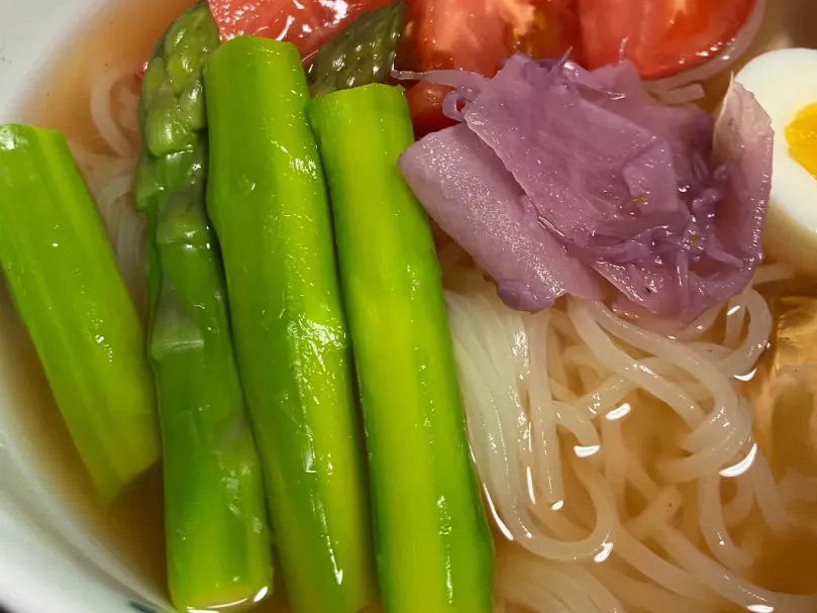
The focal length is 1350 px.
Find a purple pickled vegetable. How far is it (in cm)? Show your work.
Location: (598, 187)
Edges: (406, 152), (762, 217)
Size in pixels = √((762 − 406)² + (217 − 152)²) = 362 px
Actual size ≈ 4.9 cm
Distance = focal length × actual size ÷ size in pixels = 1350 × 4.9 ÷ 362 = 18.3 cm
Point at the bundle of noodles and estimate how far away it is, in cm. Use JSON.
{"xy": [603, 502], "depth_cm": 18.2}
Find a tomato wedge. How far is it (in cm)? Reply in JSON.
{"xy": [481, 2], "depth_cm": 20.2}
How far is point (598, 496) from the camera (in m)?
0.182
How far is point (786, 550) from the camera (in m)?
0.179
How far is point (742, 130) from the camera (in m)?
0.188
